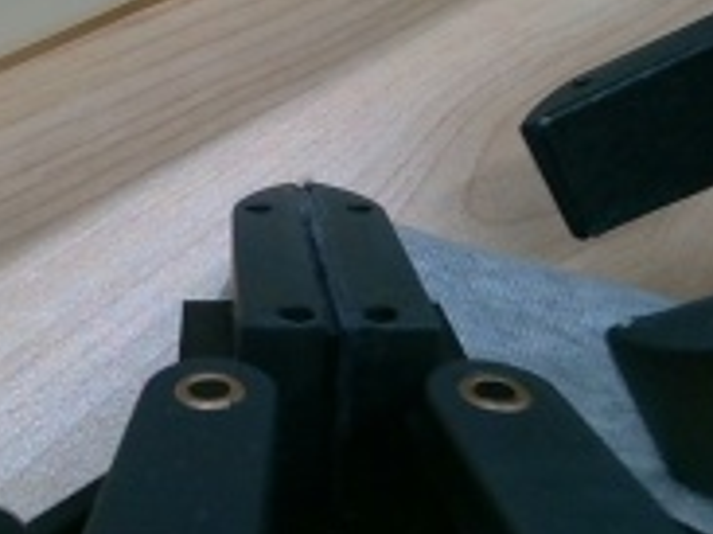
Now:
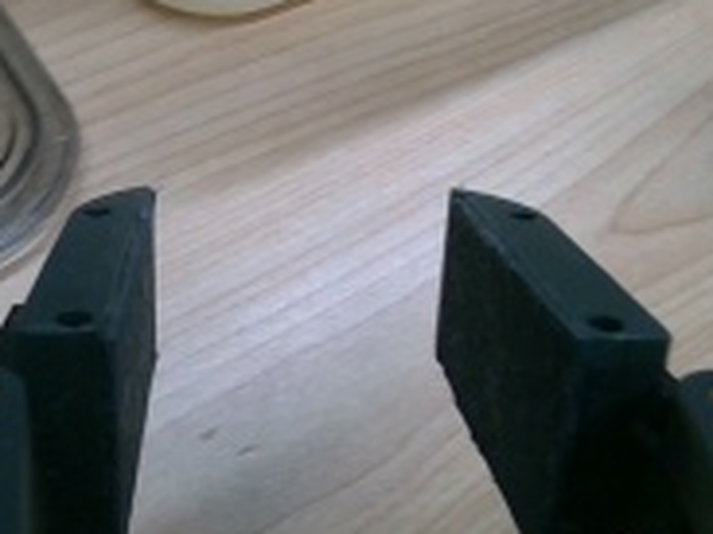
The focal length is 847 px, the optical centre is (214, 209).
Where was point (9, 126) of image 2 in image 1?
out of view
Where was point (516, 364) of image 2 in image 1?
on the gripper
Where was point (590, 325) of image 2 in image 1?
on the gripper
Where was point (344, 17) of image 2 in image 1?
out of view
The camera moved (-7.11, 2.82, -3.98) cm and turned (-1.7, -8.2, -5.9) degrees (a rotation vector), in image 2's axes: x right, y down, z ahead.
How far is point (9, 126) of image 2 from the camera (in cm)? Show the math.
Match in image 1: out of view, so can't triangulate
Depth by eye ≈ 16.6 cm
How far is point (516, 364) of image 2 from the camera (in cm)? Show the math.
Match in image 1: it moves with the camera, so can't triangulate
Depth by eye ≈ 8.2 cm
